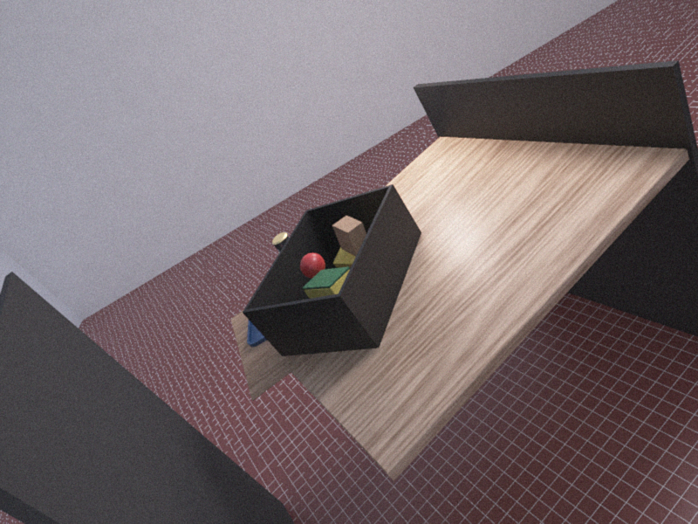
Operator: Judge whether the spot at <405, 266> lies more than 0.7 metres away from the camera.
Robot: yes
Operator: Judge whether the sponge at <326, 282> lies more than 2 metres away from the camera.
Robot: no
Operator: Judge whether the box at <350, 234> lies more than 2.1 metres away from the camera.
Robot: no
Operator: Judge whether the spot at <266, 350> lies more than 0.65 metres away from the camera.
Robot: yes
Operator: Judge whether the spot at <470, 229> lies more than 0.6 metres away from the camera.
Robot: yes
